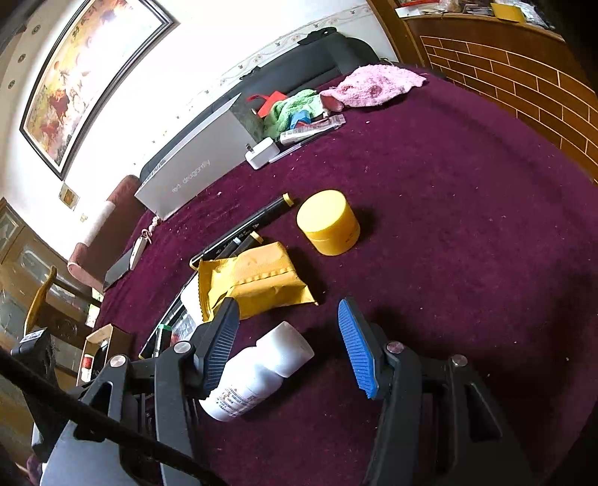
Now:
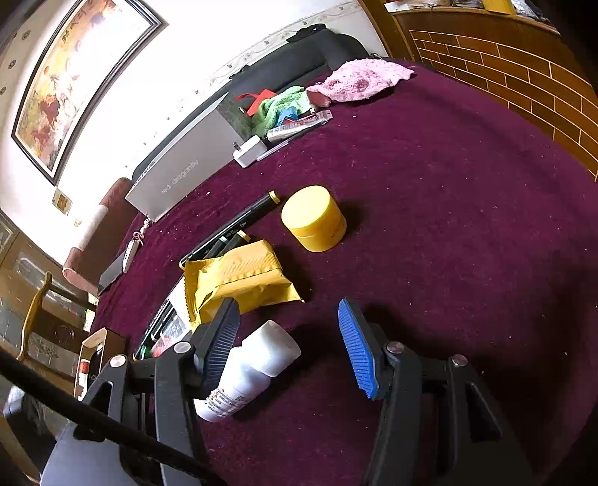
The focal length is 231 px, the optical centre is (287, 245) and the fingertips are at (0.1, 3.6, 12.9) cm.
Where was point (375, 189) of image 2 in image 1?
[388, 195]
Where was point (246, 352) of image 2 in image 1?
[259, 353]
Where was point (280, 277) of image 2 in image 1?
[295, 279]
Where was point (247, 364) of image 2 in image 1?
[261, 364]
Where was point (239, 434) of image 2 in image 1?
[248, 433]
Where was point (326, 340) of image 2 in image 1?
[336, 341]
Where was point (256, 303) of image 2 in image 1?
[270, 304]
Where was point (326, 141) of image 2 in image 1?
[339, 146]
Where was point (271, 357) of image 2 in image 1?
[284, 358]
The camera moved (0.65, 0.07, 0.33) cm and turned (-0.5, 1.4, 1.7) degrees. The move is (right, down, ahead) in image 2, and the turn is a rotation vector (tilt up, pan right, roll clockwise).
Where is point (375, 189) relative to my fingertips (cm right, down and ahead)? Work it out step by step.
Match in image 1: (388, 195)
Lens distortion: small
Corrected for the turn = (388, 195) rotated by (0.5, -1.4, -1.7) degrees = (380, 191)
Shift in x = 380 - 375 = 5 px, too small to triangulate
Estimated depth: about 17.0 cm
Right of the camera: about 7.0 cm
Down from the camera: about -4.5 cm
Offset = (right, down, depth) - fingertips = (7.0, -4.5, 17.0) - (0.1, 3.6, 12.9) = (6.9, -8.1, 4.1) cm
Between the fingers? no
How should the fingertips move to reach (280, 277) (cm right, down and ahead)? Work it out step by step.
Match in image 1: (295, 279)
Lens distortion: small
Corrected for the turn = (295, 279) rotated by (0.5, -1.4, -1.7) degrees = (290, 277)
Shift in x = 290 - 280 = 10 px
Pixels from centre = 290 - 287 = 3 px
Depth = (focal length * move right - pixels from centre * move ahead) / shift = (231 * 0.65 - 3 * 0.33) / 10 = (150.15 - 0.99) / 10 = 149.16 / 10 = 14.9 cm
Right of the camera = (x - centre x) * depth / focal length = (280 - 287) * 14.9 / 231 = -0.5 cm
Down from the camera = (y - centre y) * depth / focal length = (277 - 245) * 14.9 / 231 = 2.1 cm
Offset = (right, down, depth) - fingertips = (-0.5, 2.1, 14.9) - (0.1, 3.6, 12.9) = (-0.6, -1.5, 2.0) cm
Between the fingers? no
